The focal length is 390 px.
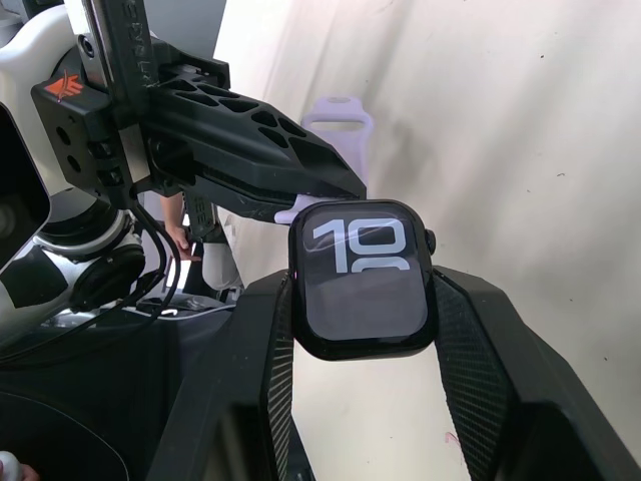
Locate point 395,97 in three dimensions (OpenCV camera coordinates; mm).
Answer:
(36, -69, 194)

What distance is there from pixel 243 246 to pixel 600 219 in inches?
12.93

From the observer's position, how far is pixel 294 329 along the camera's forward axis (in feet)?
0.297

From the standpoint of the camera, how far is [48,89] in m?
0.116

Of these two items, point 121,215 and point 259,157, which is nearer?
point 259,157

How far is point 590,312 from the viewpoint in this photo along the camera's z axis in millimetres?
104

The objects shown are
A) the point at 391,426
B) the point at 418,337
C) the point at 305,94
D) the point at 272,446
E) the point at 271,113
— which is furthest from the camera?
the point at 305,94

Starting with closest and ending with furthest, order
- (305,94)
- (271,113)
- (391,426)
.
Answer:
1. (271,113)
2. (391,426)
3. (305,94)

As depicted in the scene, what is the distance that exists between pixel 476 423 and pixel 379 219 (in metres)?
0.051

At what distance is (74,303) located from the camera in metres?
0.319

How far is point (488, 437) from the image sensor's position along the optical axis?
64 millimetres

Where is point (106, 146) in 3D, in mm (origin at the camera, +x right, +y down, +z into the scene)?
(-65, -28, 119)

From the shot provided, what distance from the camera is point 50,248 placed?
286 millimetres

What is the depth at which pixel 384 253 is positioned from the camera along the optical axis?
0.097 meters

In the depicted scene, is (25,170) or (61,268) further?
(61,268)

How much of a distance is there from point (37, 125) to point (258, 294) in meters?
0.100

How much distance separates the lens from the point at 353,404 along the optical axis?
7.33 inches

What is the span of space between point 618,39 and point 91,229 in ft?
1.007

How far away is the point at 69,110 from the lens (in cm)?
11.2

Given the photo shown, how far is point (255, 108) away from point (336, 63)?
0.164 meters

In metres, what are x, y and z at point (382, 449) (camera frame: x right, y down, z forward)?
(0.025, 0.088, 0.164)

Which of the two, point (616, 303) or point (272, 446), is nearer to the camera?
point (272, 446)
